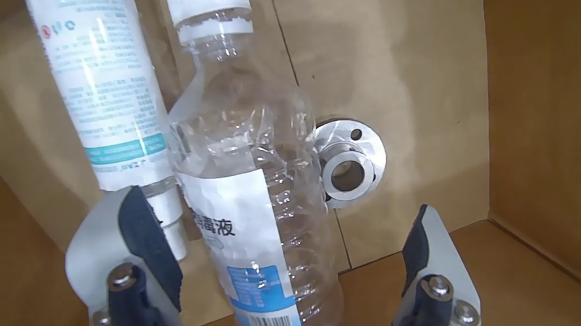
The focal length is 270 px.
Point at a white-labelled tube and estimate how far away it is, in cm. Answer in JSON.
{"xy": [98, 80], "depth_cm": 11.9}
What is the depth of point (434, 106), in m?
0.158
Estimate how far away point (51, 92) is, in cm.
14.8
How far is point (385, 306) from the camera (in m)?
0.161
